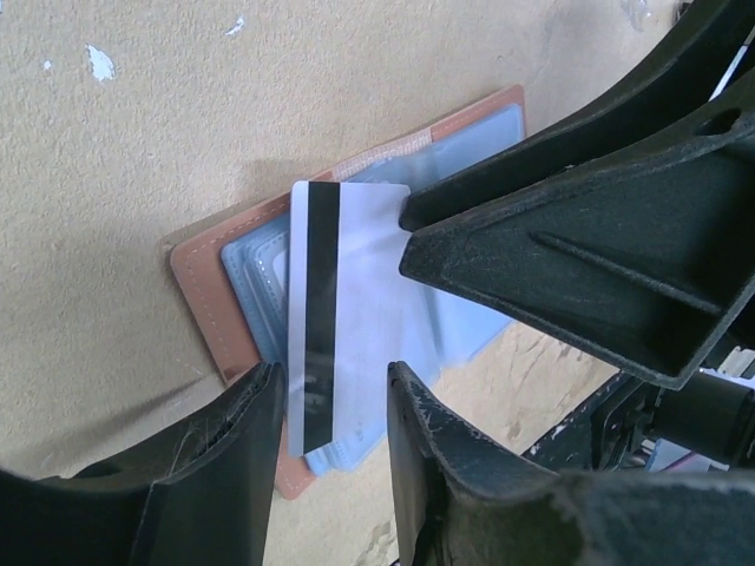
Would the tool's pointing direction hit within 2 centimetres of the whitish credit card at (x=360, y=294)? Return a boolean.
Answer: true
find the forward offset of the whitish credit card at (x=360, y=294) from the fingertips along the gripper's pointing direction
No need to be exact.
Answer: 3 centimetres ahead.
